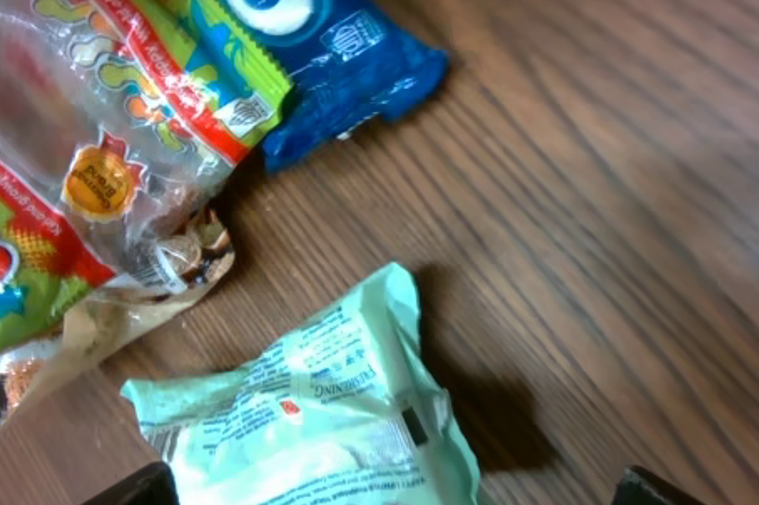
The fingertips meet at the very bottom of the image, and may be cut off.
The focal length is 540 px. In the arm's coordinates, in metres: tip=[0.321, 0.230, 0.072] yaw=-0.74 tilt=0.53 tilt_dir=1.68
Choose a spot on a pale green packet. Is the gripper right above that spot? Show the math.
Pale green packet: pixel (308, 440)
Going straight down, the gripper lands at: (497, 386)
Error right in the picture ≈ -0.045 m
Error up in the picture ≈ -0.013 m
Picture right, in the arm's axes = (cos(yaw), sin(yaw)) = (cos(-0.74), sin(-0.74)) = (0.738, -0.674)
Picture up, in the arm's axes = (-sin(yaw), cos(yaw)) = (0.674, 0.738)
Move = error right × picture right + error up × picture up = -0.045 × (0.738, -0.674) + (-0.013) × (0.674, 0.738) = (-0.042, 0.021) m
Target = tip + move = (0.321, 0.230) + (-0.042, 0.021) = (0.279, 0.251) m
Length of the move = √((-0.042)² + 0.021²) = 0.047 m
Lined up (within 0.02 m)? 0.047 ≥ 0.02, so no
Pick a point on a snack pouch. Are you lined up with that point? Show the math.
Snack pouch: pixel (368, 72)
Going straight down, the gripper lands at: (497, 386)
Error right in the picture ≈ -0.035 m
Error up in the picture ≈ 0.093 m
Picture right, in the arm's axes = (cos(yaw), sin(yaw)) = (cos(-0.74), sin(-0.74)) = (0.738, -0.674)
Picture up, in the arm's axes = (-sin(yaw), cos(yaw)) = (0.674, 0.738)
Move = error right × picture right + error up × picture up = -0.035 × (0.738, -0.674) + 0.093 × (0.674, 0.738) = (0.037, 0.092) m
Target = tip + move = (0.321, 0.230) + (0.037, 0.092) = (0.358, 0.322) m
Length of the move = √(0.037² + 0.092²) = 0.099 m
Lined up (within 0.02 m)? 0.099 ≥ 0.02, so no
